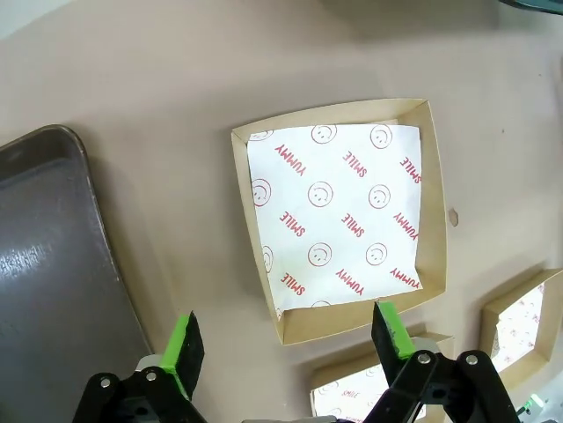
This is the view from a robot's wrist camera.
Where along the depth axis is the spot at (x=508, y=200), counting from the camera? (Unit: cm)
24.5
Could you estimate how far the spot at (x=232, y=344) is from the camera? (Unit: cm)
23.1
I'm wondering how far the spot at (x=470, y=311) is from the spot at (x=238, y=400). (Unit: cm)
22.9
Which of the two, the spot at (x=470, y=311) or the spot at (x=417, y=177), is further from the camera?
spot at (x=470, y=311)
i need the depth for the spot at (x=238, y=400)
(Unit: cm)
24.2
